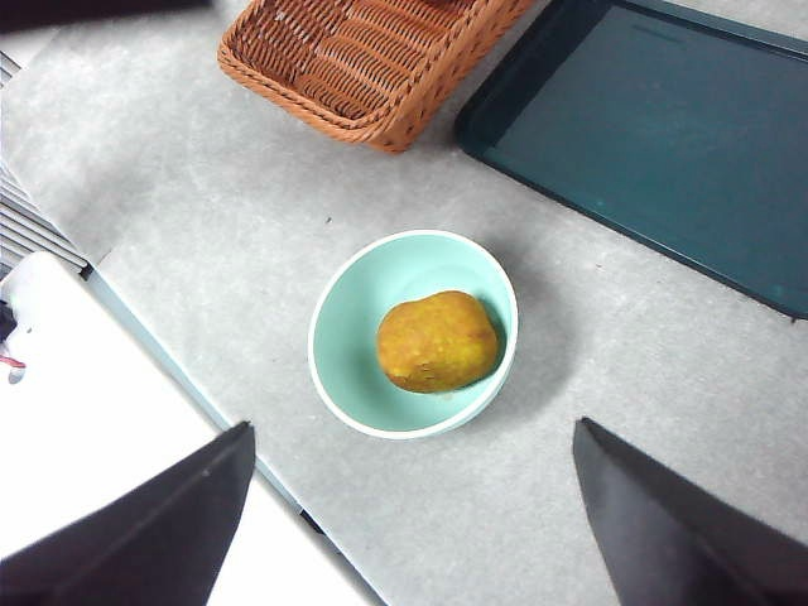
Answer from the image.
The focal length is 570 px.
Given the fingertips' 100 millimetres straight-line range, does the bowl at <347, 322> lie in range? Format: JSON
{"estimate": false}

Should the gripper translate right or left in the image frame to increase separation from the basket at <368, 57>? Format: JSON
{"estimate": "right"}

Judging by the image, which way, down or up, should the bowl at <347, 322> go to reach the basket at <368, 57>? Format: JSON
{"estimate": "up"}

